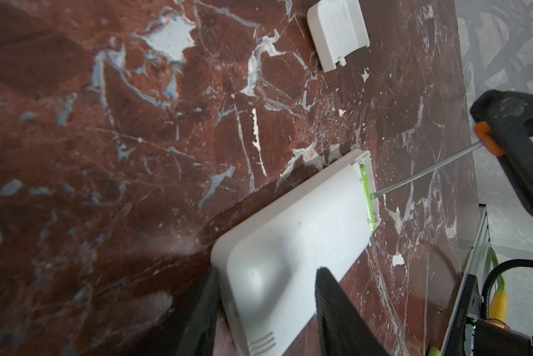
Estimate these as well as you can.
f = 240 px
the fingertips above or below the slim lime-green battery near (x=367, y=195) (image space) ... below
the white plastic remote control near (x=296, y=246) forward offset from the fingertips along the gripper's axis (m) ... 0.015
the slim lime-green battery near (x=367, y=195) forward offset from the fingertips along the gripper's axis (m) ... 0.061
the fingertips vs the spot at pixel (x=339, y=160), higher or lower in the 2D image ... lower
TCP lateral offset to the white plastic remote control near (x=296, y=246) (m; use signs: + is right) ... 0.014
